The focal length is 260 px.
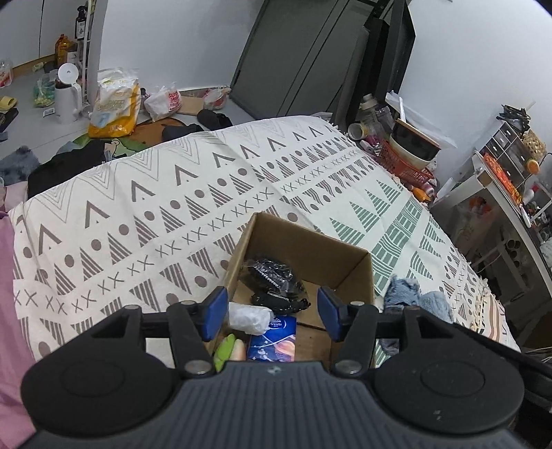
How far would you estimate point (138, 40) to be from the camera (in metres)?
0.829

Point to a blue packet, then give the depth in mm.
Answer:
(274, 337), 267 mm

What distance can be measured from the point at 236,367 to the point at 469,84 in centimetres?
120.9

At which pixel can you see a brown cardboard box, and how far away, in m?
[307,242], 0.311 m

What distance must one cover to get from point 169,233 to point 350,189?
0.395 meters

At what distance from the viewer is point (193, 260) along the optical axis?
0.329 m

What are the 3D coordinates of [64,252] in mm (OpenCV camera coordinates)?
(-278, 30, 258)

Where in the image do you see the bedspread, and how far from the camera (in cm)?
(145, 207), 34.2 cm

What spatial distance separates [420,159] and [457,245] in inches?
18.89

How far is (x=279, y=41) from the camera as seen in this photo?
1183 millimetres

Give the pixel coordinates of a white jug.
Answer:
[67,95]

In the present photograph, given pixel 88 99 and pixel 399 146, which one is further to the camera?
pixel 88 99

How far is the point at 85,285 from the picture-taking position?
0.253 m

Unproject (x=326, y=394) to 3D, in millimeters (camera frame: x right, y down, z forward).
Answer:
(12, 38, 50)

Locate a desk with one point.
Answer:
(520, 225)

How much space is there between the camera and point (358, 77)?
71.7 centimetres

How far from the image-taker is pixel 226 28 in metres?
1.111

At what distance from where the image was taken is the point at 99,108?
0.834 meters

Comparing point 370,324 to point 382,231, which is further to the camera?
point 382,231

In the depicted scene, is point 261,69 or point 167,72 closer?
point 167,72

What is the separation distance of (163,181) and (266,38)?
4.469ft

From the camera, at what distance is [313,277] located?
355 millimetres
